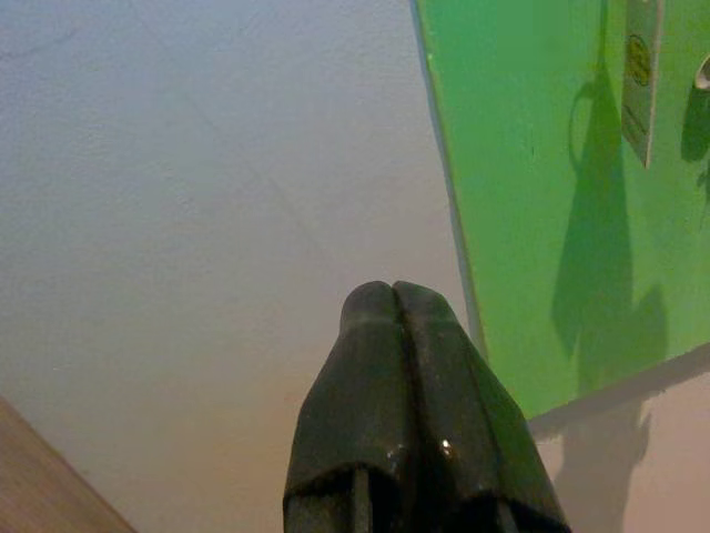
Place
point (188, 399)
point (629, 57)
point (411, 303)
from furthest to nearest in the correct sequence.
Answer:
point (188, 399) > point (629, 57) > point (411, 303)

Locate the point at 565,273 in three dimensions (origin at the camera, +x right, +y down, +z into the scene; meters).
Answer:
(0.140, 0.004, 0.304)

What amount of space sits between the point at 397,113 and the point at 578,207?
133 mm

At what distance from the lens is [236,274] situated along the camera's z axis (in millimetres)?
266

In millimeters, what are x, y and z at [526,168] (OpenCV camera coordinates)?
(100, -60, 268)

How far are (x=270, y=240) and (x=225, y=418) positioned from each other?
0.13 meters

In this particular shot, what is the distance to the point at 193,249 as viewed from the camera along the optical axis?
0.25 meters

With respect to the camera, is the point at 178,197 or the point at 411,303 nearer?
the point at 411,303

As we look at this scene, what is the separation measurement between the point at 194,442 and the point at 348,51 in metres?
0.27

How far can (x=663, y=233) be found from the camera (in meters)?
0.31

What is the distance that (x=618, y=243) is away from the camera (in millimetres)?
303

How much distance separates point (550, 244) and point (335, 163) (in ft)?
0.50

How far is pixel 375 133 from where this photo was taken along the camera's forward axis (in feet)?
0.81

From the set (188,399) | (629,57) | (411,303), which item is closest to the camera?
(411,303)

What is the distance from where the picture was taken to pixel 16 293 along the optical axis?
0.24m

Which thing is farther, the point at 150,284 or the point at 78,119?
the point at 150,284

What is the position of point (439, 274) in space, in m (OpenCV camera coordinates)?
(0.052, 0.004, 0.293)

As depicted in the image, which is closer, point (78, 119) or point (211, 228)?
point (78, 119)

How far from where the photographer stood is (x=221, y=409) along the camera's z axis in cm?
30.4

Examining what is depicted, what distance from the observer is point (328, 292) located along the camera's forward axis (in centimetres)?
28.5

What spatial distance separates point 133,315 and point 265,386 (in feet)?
0.32

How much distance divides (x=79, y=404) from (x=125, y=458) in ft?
0.17

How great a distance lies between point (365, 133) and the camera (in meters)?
0.25
